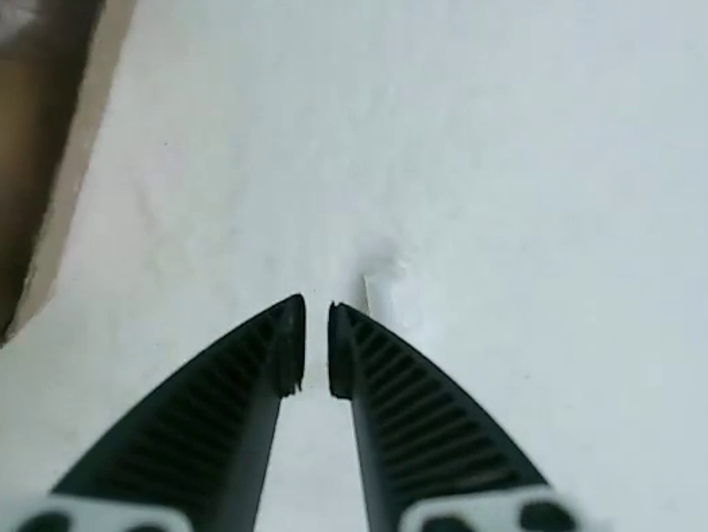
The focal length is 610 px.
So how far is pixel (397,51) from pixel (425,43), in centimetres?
1.1cm
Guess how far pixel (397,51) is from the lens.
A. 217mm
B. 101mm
A
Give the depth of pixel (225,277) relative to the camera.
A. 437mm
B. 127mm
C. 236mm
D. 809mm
C
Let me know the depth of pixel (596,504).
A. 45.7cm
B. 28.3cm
B
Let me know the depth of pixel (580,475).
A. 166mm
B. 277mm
B
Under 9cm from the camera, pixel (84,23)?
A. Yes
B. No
B
